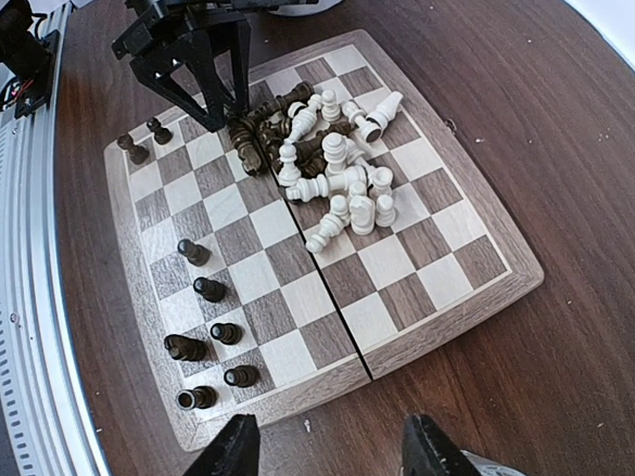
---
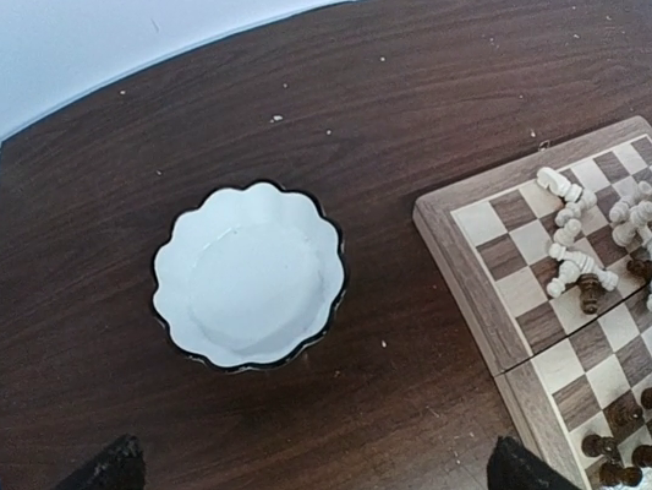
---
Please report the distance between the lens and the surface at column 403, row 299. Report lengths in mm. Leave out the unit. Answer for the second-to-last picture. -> 237
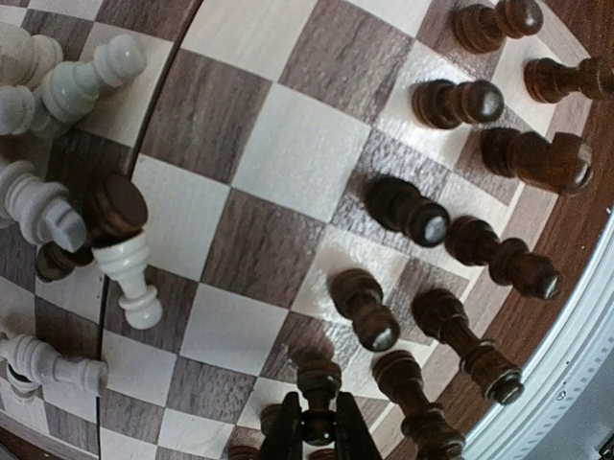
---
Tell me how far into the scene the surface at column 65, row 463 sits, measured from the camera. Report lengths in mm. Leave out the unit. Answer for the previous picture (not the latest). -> 256
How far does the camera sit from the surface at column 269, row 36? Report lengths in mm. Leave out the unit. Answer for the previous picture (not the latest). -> 457
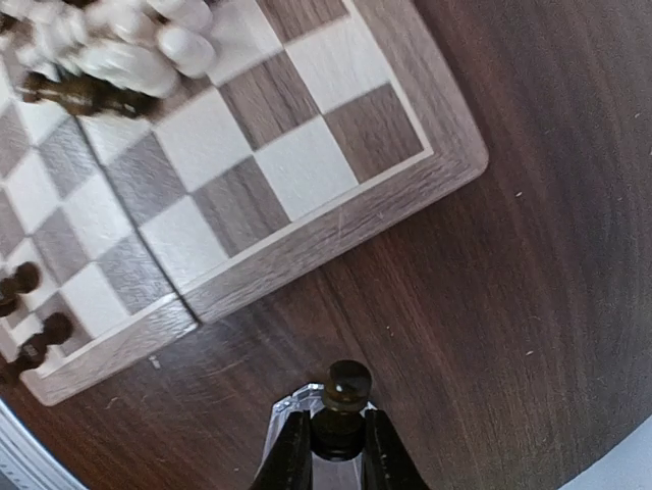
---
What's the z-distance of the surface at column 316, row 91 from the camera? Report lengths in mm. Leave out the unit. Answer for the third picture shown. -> 80
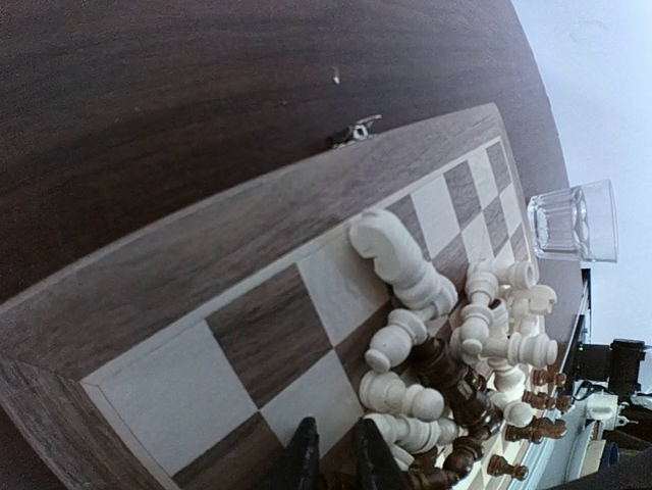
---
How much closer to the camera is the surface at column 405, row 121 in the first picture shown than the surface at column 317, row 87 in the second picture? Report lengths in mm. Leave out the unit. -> 122
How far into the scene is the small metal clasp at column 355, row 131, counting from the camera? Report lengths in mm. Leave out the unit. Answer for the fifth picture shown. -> 132
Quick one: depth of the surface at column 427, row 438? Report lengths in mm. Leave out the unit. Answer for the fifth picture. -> 110
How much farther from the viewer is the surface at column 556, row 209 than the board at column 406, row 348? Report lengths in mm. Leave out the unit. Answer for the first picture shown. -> 43
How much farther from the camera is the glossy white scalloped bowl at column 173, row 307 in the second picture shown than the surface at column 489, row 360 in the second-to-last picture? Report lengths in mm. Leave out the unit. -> 89
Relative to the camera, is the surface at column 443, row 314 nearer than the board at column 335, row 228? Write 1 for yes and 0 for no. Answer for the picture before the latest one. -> 0
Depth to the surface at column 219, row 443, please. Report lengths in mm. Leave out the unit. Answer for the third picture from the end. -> 119
